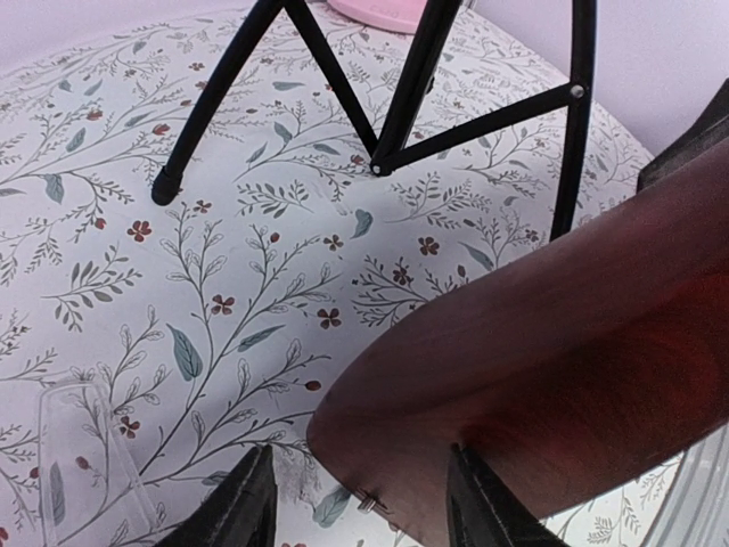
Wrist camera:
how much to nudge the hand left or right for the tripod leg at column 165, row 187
0.127 m to the left.
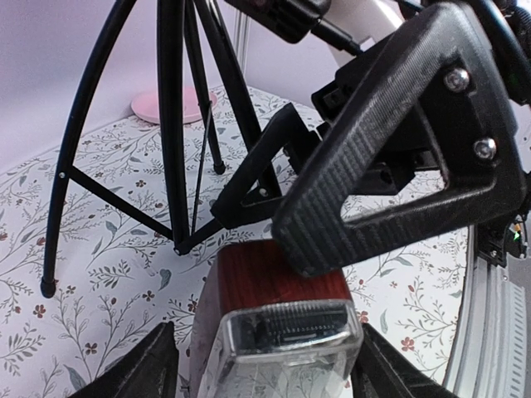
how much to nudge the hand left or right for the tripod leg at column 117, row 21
0.093 m to the left.
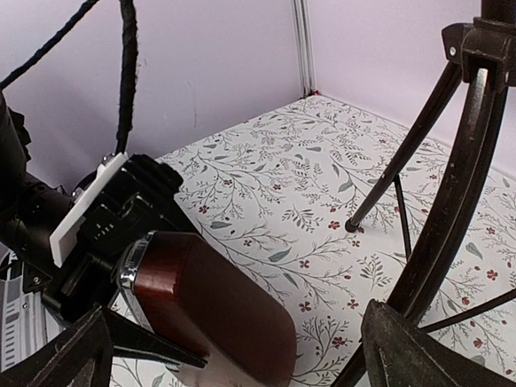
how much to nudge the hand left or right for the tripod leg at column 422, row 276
0.088 m to the right.
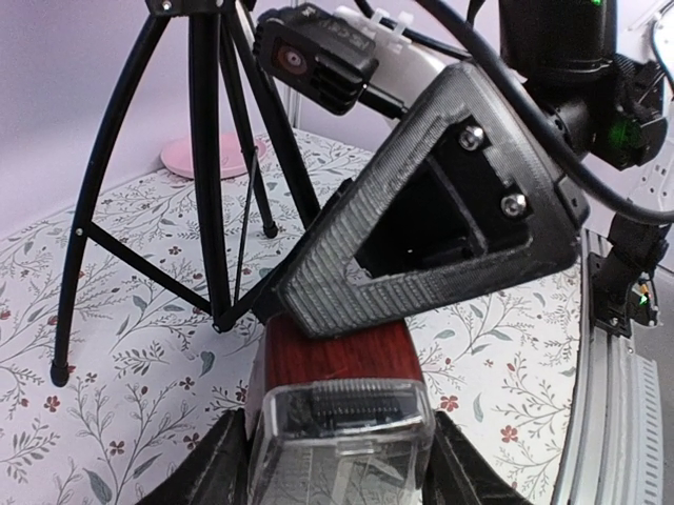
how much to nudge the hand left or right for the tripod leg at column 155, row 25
0.097 m to the left.
